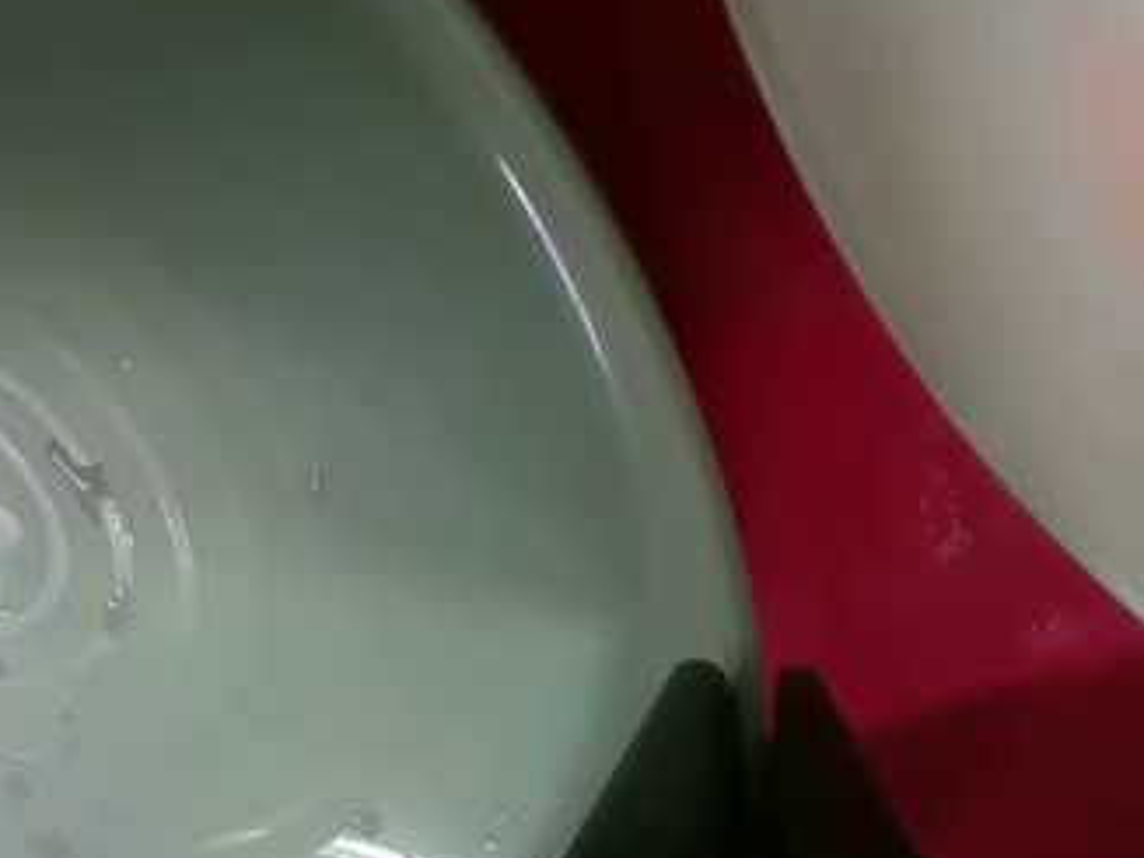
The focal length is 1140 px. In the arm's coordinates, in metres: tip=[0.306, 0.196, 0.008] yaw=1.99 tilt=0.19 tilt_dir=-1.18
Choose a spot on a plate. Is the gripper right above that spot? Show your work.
Plate: at (197, 600)
Going straight down, the gripper lands at: (766, 620)
Error right in the image ≈ -0.062 m
Error up in the image ≈ -0.009 m
Image right, in the arm's axes = (cos(yaw), sin(yaw)) = (cos(1.99), sin(1.99)) = (-0.407, 0.913)
Image up, in the arm's axes = (-sin(yaw), cos(yaw)) = (-0.913, -0.407)
Move = error right · image right + error up · image up = -0.062 · (-0.407, 0.913) + (-0.009) · (-0.913, -0.407) = (0.033, -0.053) m
New position = tip + move = (0.306, 0.196) + (0.033, -0.053) = (0.339, 0.143) m
Distance to move = √(0.033² + (-0.053)²) = 0.062 m
Lined up (within 0.02 m)? 0.062 ≥ 0.02, so no
